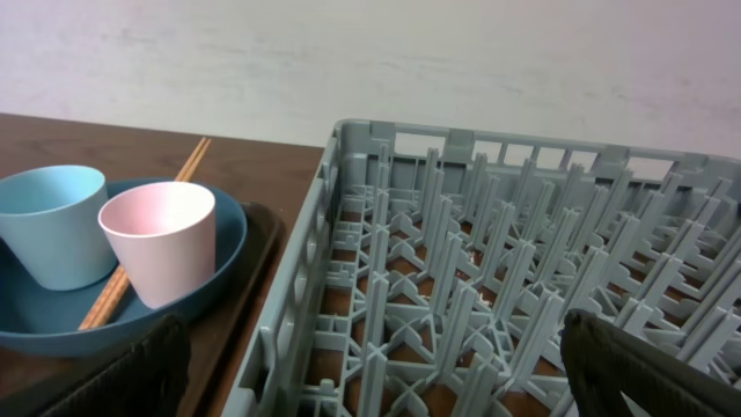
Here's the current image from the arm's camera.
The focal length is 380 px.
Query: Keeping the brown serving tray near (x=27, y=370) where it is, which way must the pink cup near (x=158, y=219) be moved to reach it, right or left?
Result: Left
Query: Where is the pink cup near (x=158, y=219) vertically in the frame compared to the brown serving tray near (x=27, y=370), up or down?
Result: Up
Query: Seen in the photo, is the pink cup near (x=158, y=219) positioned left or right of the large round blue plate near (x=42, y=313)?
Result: Right
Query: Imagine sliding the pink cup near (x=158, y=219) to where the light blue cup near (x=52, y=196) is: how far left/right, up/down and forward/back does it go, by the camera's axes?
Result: 0.087 metres left, 0.019 metres up, 0.000 metres back
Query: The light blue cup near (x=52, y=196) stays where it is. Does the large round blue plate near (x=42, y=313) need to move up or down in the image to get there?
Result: Up
